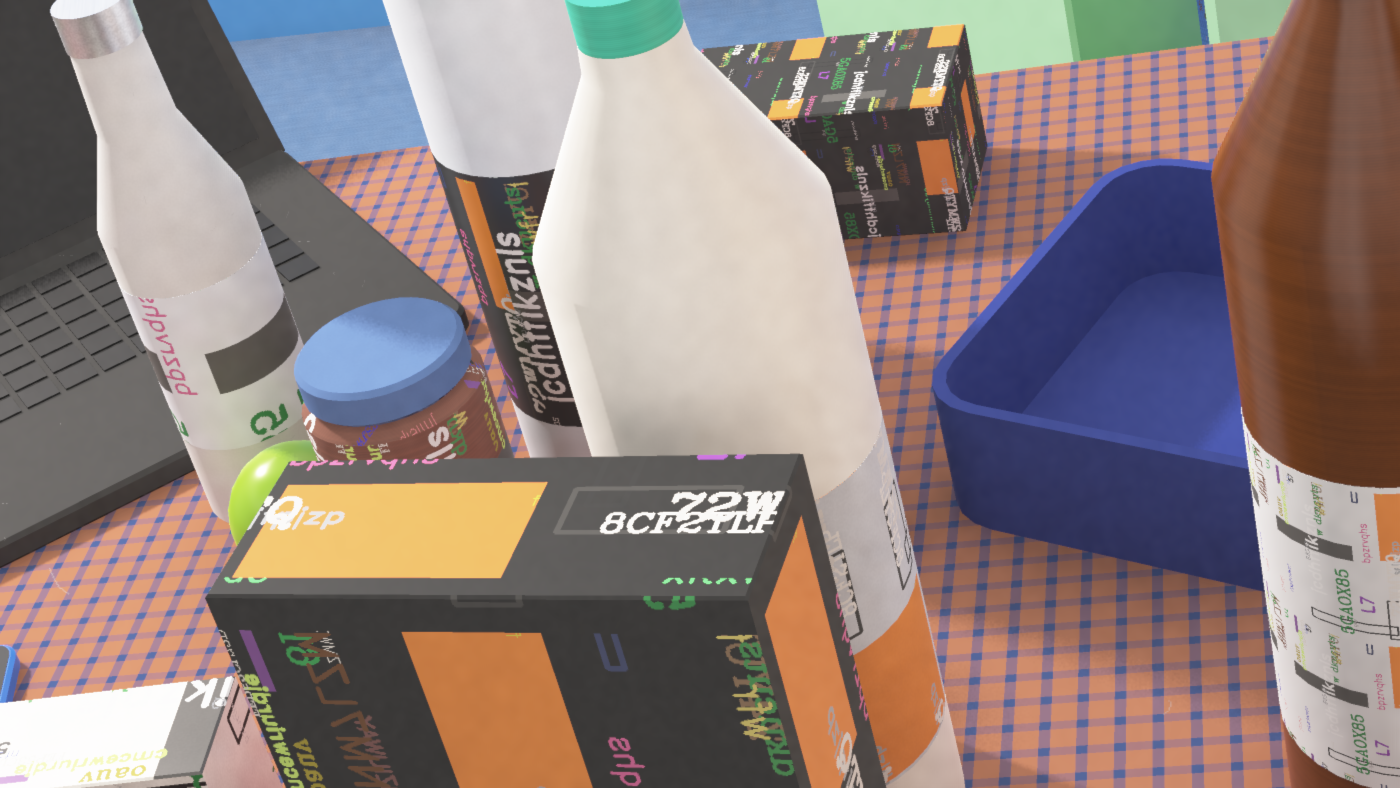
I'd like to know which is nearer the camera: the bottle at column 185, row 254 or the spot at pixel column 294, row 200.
bottle at column 185, row 254
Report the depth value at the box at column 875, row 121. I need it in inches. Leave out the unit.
44.6
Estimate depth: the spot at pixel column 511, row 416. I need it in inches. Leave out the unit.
44.0
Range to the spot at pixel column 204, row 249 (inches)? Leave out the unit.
40.2
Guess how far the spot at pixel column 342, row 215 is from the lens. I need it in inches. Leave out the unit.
50.0
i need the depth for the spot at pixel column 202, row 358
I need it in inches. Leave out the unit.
41.1
